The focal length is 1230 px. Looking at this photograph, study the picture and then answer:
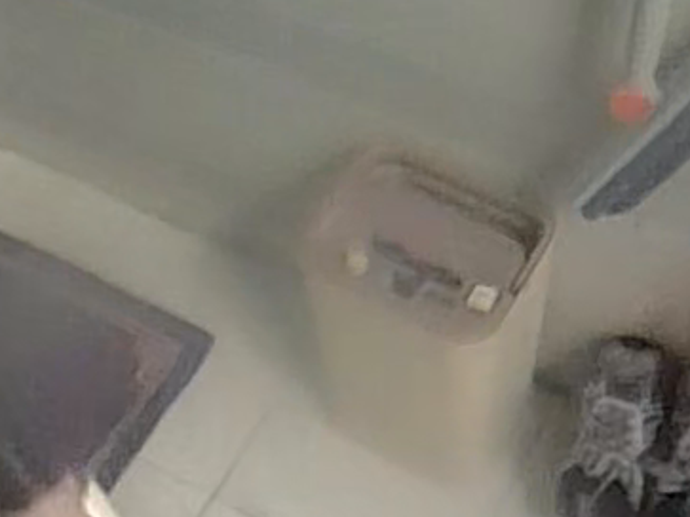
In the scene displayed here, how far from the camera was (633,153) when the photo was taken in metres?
1.005

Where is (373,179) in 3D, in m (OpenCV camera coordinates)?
(0.031, -0.083, 1.306)

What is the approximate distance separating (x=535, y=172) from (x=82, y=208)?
0.722 meters

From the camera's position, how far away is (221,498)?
56.86 inches

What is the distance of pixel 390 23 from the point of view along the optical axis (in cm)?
113.2

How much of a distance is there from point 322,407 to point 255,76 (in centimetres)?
42.2

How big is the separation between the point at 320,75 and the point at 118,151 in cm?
42.2

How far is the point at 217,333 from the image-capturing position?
155.8cm

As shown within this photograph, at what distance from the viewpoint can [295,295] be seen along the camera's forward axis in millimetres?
1523

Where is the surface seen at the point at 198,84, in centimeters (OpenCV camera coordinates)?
(-15.7, -18.8, 135.9)

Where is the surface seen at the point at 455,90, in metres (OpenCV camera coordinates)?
(0.104, -0.157, 1.152)

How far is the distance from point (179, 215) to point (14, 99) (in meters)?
0.247

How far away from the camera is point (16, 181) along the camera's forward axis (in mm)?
1671

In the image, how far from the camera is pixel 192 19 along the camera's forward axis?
1.259 m

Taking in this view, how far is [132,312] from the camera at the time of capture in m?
1.553

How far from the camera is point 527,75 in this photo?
1099mm
